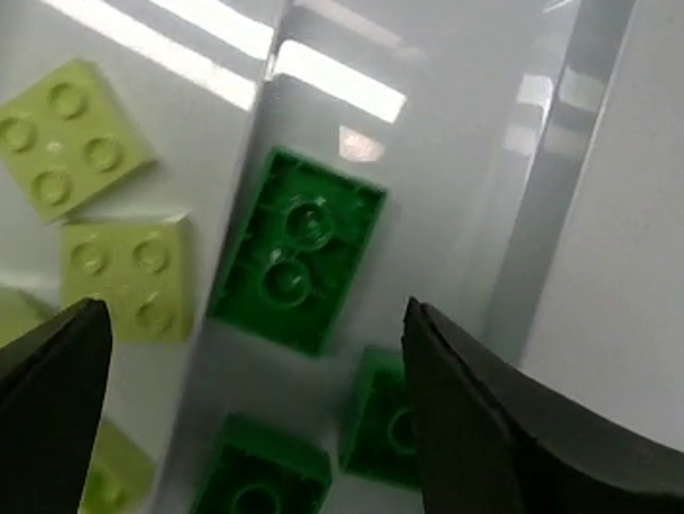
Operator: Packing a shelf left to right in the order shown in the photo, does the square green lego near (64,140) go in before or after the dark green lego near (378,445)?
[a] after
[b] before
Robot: b
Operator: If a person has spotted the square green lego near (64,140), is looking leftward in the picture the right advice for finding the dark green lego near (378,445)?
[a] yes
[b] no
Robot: b
